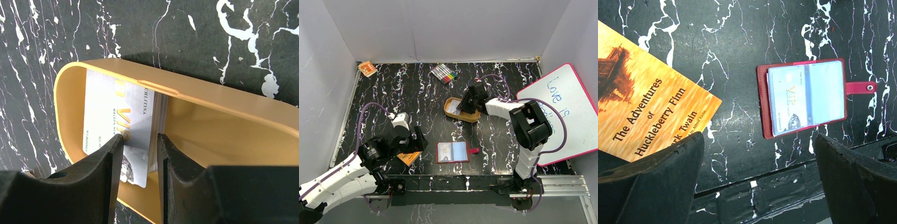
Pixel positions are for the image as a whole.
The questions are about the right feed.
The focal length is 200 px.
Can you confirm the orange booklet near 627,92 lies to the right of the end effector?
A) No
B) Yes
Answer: A
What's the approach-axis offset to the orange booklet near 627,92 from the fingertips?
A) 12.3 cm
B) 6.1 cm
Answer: B
